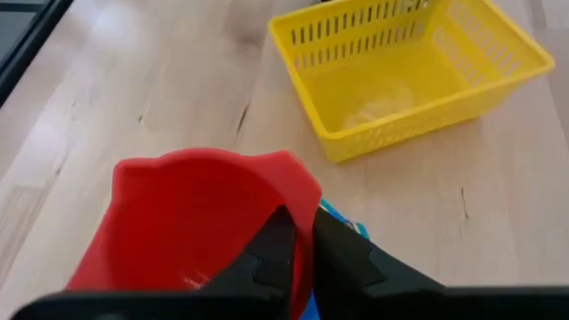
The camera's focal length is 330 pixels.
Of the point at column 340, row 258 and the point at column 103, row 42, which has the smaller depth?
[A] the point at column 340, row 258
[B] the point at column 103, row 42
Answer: [A]
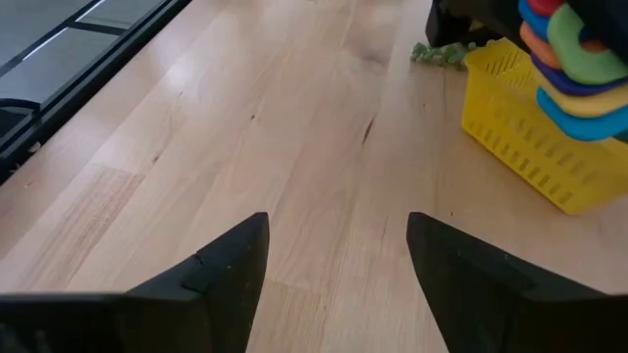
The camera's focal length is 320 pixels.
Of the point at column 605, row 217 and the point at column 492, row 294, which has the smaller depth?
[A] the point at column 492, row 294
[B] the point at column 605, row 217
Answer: [A]
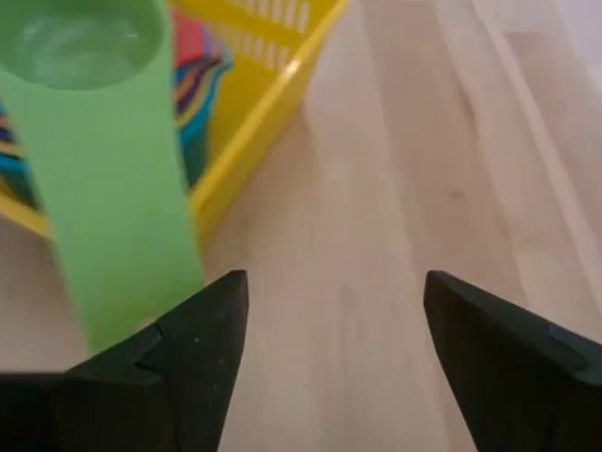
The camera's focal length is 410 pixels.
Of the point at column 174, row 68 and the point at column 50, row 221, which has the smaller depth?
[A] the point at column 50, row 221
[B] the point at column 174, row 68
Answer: [A]
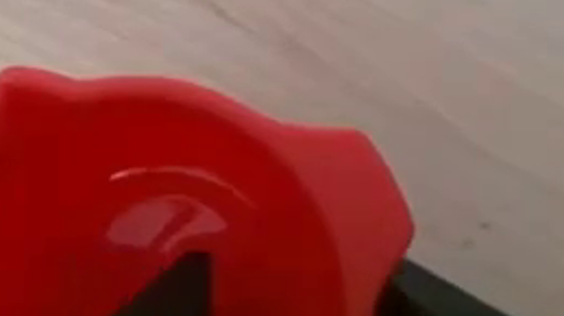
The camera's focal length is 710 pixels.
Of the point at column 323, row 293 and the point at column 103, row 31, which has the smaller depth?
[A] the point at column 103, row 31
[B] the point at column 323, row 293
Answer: [B]
